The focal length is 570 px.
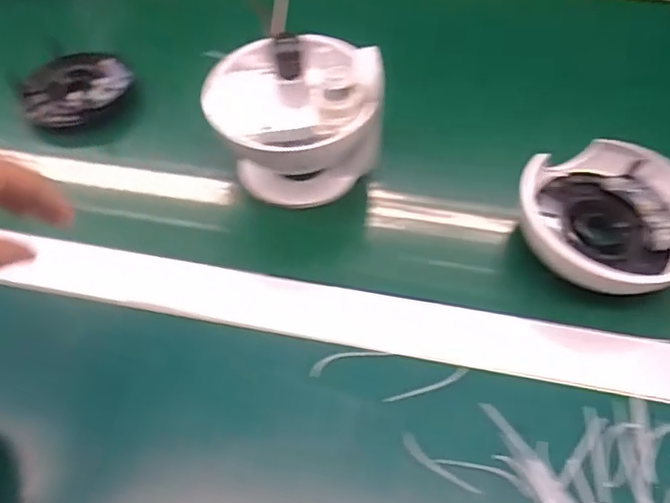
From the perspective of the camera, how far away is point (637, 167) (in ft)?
1.37

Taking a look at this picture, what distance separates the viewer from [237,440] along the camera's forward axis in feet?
1.09

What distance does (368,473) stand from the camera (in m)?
0.32

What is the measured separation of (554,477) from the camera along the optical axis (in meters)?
0.32

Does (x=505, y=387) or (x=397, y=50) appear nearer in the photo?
(x=505, y=387)

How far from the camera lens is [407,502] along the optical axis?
0.31 metres

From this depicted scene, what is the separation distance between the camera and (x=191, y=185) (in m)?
0.43

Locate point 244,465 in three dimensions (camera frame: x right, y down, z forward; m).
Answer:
(-0.051, 0.122, 0.324)

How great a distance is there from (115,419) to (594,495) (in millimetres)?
279

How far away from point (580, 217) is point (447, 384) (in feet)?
0.53

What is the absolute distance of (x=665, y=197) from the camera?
1.332ft

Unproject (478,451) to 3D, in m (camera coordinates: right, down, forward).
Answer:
(0.080, 0.112, 0.325)

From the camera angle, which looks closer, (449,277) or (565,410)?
(565,410)

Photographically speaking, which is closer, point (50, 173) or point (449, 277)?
point (50, 173)

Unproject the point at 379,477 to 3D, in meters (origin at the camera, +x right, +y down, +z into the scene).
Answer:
(0.024, 0.124, 0.316)

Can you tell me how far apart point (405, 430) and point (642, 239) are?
215mm

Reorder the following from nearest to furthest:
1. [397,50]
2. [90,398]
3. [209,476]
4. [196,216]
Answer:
1. [209,476]
2. [90,398]
3. [196,216]
4. [397,50]

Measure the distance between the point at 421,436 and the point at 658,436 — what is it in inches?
5.16

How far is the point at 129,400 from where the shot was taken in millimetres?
355

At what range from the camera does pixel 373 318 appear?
42.9 cm

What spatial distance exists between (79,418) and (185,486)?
0.295ft

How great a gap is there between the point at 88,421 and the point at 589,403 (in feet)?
1.00

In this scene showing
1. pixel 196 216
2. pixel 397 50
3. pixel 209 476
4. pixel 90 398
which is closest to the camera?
pixel 209 476
